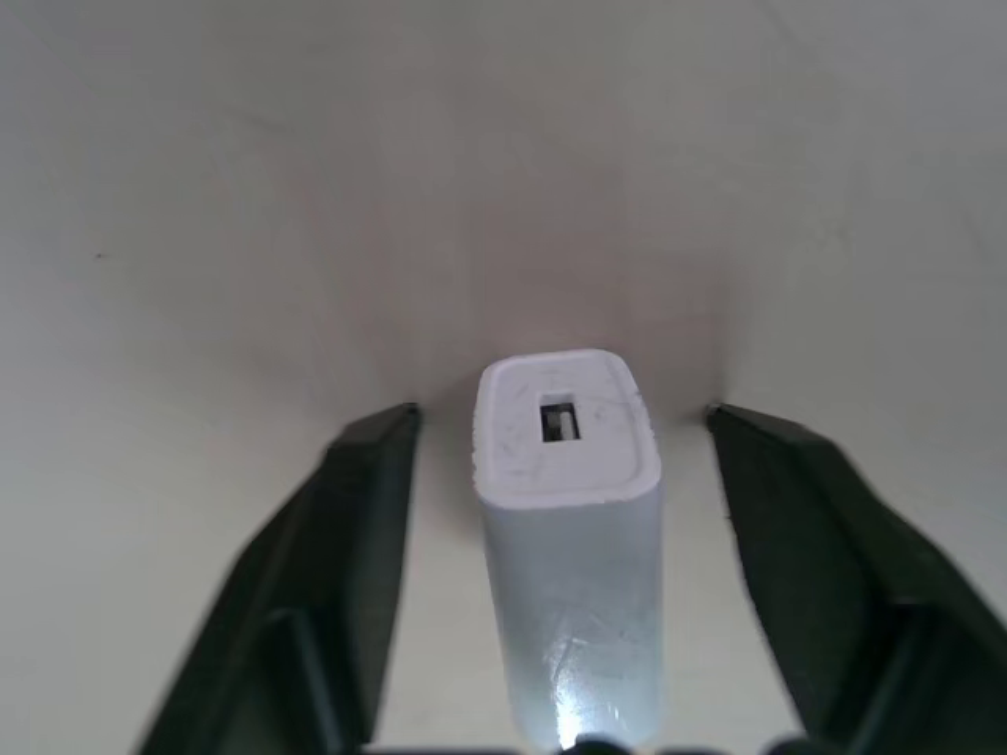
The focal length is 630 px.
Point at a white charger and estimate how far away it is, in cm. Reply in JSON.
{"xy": [568, 463], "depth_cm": 8.2}
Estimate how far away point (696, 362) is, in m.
0.098
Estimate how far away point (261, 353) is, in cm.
9.6
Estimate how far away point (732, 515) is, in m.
0.097
